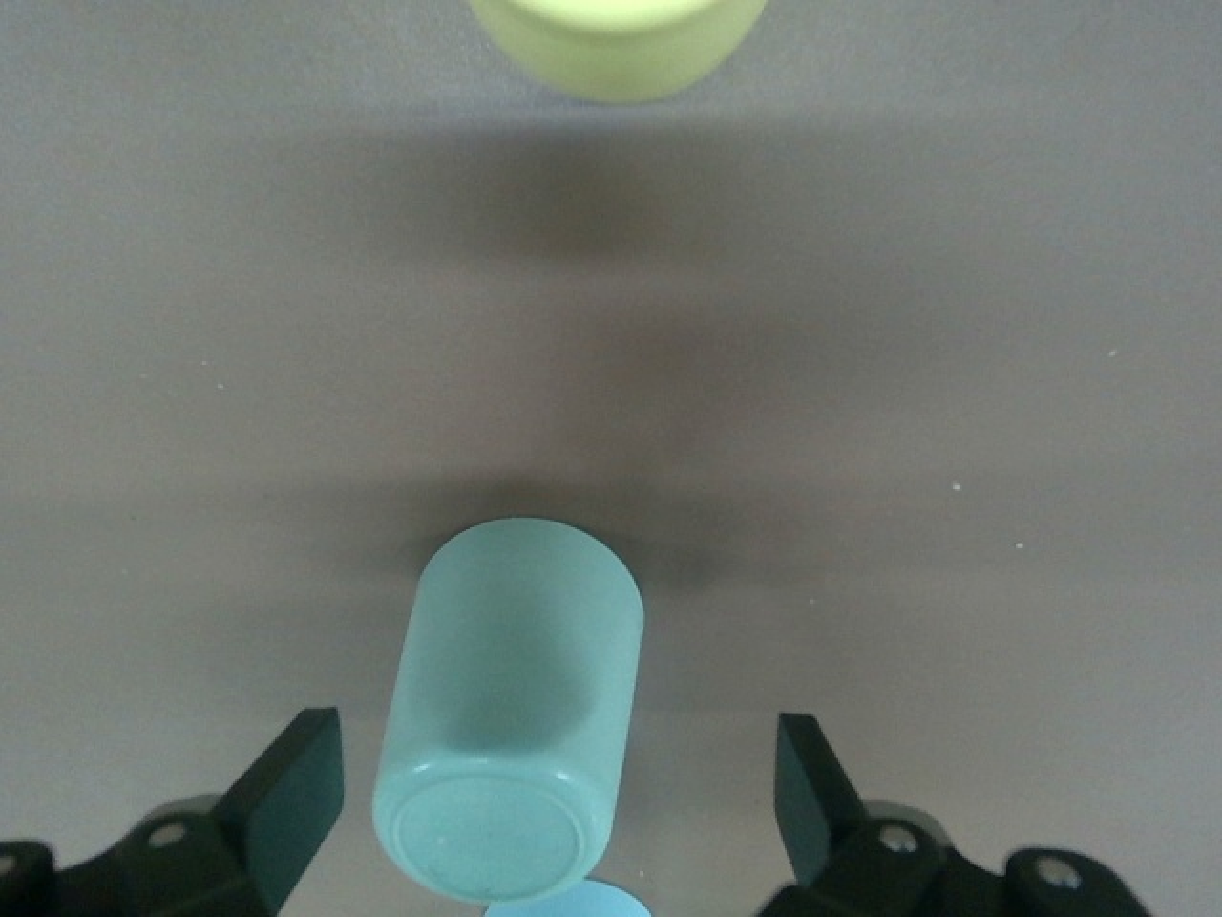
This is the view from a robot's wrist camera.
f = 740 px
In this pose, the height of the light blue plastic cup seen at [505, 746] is 8 cm.
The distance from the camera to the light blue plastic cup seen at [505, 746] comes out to 16 cm.
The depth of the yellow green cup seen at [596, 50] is 12 cm.
